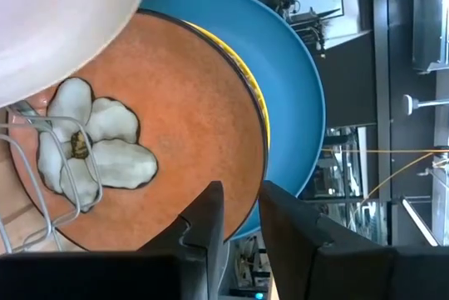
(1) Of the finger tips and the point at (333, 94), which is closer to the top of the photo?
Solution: the point at (333, 94)
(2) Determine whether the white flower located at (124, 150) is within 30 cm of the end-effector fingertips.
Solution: yes
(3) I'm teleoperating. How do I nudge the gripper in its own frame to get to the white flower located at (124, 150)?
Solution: 9.3 cm left; 2.4 cm down; 11.2 cm forward
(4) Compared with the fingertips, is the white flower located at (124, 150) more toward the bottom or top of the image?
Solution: top
